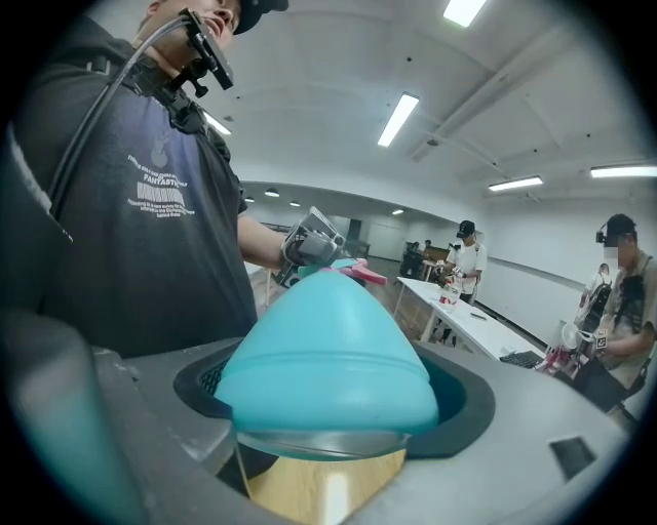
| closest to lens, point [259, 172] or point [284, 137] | point [284, 137] |
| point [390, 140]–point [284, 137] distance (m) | 3.5 |
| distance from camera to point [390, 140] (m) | 2.7 |
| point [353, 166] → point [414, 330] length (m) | 5.0 |
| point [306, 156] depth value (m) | 4.6 |
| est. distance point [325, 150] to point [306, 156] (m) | 0.7 |
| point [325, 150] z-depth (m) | 4.5 |
